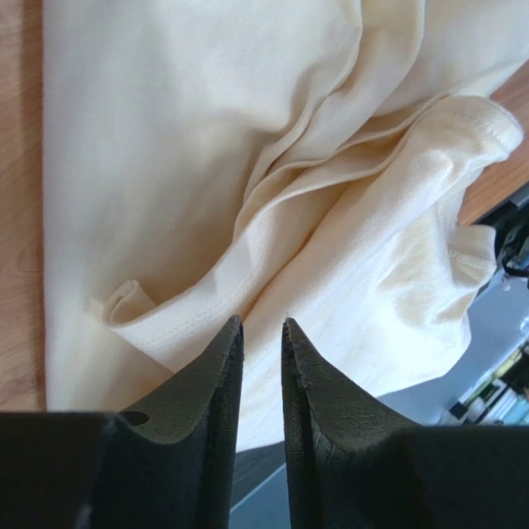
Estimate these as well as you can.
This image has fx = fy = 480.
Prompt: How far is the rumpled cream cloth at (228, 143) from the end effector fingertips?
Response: The gap from the gripper tips to the rumpled cream cloth at (228, 143) is around 6.8 centimetres.

